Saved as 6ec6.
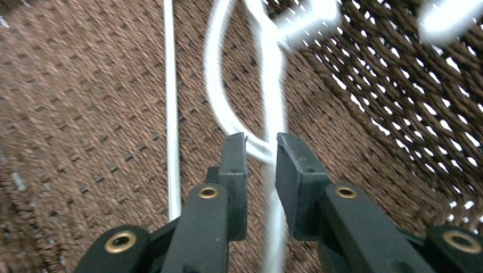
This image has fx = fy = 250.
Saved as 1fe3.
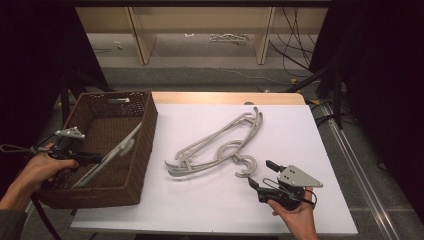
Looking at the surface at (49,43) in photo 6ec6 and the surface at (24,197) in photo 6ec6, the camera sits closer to the surface at (24,197) in photo 6ec6.
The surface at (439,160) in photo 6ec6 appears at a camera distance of 179 millimetres.
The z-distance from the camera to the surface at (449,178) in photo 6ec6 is 183 millimetres.
